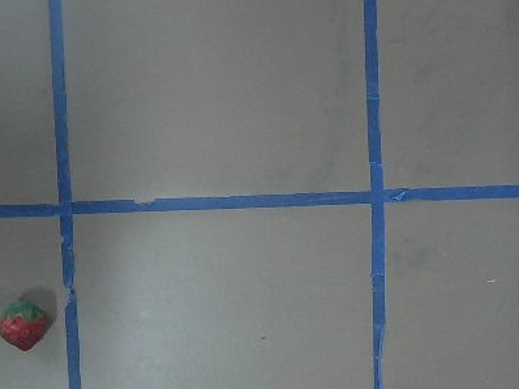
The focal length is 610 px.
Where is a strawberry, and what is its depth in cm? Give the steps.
Location: (24, 324)
Edges: (13, 343), (35, 305)
Size in pixels = sqrt((35 - 13)^2 + (343 - 305)^2) = 44 px
True size ≈ 3.2 cm
Distance = focal length * true size / size in pixels = 610 * 3.2 / 44 = 44.4 cm
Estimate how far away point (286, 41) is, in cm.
46.3
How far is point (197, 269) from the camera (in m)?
0.474
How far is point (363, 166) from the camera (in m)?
0.469
